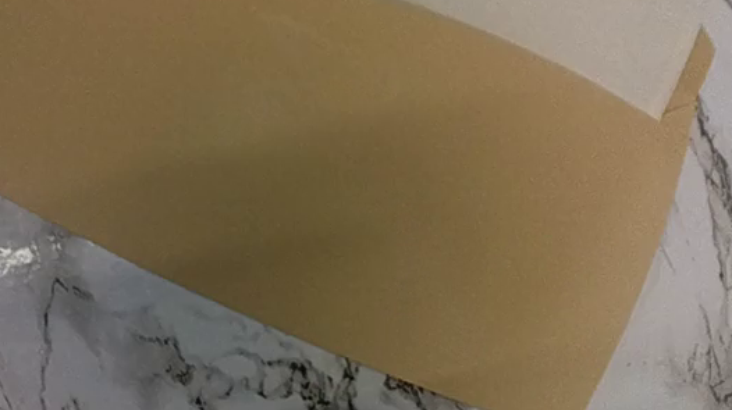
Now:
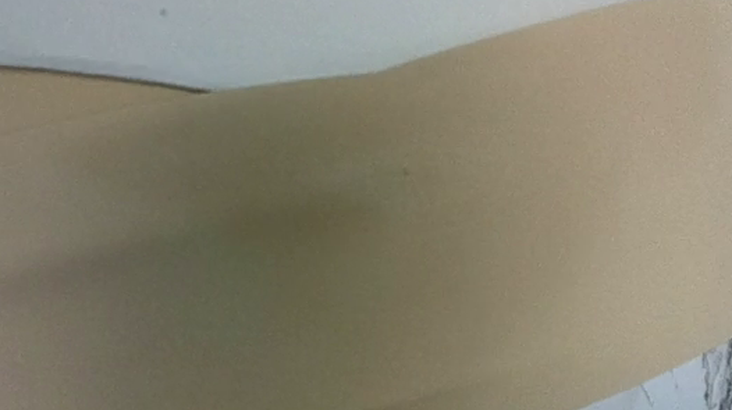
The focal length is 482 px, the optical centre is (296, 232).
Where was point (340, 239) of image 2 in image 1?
[409, 88]
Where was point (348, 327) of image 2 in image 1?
[417, 161]
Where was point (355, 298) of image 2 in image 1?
[422, 136]
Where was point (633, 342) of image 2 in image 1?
[651, 206]
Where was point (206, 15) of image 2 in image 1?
out of view
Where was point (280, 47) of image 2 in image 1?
out of view
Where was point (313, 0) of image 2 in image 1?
out of view
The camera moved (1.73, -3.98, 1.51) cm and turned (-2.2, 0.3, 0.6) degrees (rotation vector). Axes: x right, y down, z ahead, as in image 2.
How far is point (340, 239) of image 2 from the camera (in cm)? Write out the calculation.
Match in image 1: (409, 88)
Lens distortion: small
With the camera's turn undone = (409, 88) rotated by (2.2, -0.3, -0.6) degrees = (406, 67)
Parallax in y = 67 - 239 = -172 px
Pixels from centre = 67 - 232 = -165 px
Depth = (focal length * move down - pixels from centre * move ahead) / parallax = (482 * (-3.98) - (-165) * 1.51) / (-172) = (-1918.36 - (-249.15)) / (-172) = -1669.21 / (-172) = 9.7 cm
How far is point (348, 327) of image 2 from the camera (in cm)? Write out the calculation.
Match in image 1: (417, 161)
Lens distortion: small
With the camera's turn undone = (417, 161) rotated by (2.2, -0.3, -0.6) degrees = (414, 141)
Parallax in y = 141 - 327 = -186 px
Pixels from centre = 141 - 232 = -91 px
Depth = (focal length * move down - pixels from centre * move ahead) / parallax = (482 * (-3.98) - (-91) * 1.51) / (-186) = (-1918.36 - (-137.41)) / (-186) = -1780.95 / (-186) = 9.6 cm
